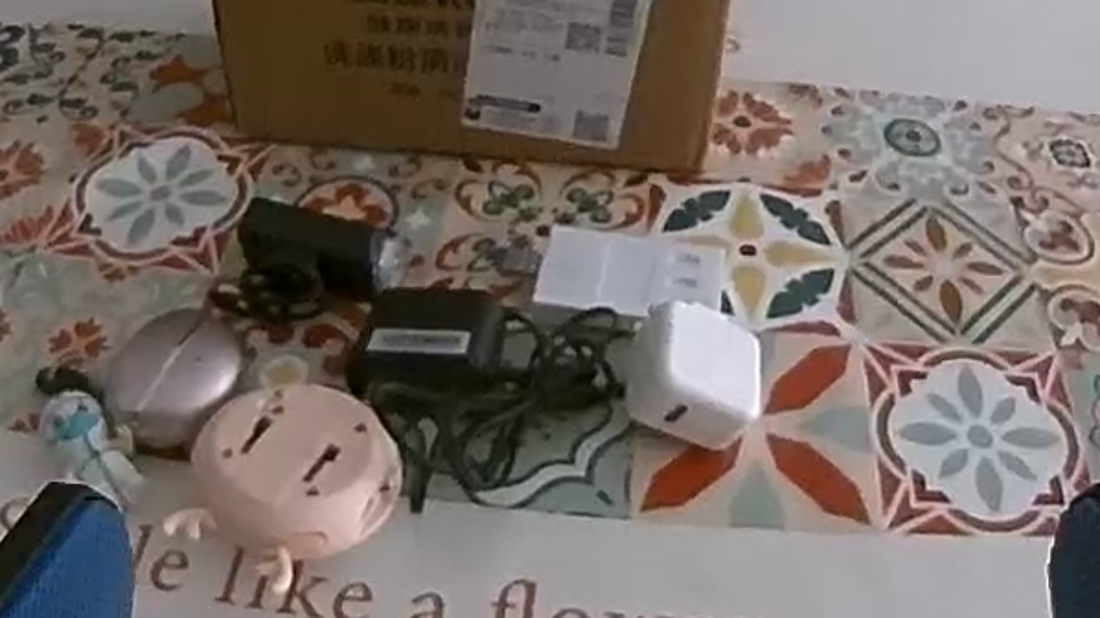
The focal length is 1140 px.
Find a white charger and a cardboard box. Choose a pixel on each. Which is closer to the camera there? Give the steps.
White charger: at (690, 361), depth ≈ 40.5 cm
Cardboard box: at (374, 21), depth ≈ 50.2 cm
Compare the depths: 40.5 < 50.2
Closer: white charger
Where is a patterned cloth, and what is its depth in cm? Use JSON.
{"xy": [997, 311], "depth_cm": 48.4}
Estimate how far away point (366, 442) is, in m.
0.374
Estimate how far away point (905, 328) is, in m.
0.474
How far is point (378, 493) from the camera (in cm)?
36.6
